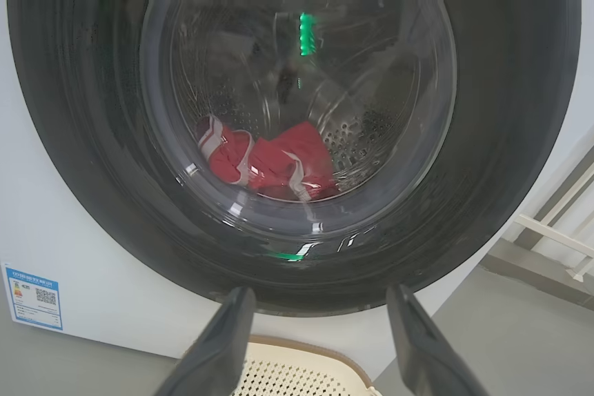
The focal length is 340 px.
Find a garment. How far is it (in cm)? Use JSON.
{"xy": [281, 167], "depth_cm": 45.2}
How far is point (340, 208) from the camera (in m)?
0.434
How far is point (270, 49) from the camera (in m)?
0.389
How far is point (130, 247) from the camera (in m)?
0.373
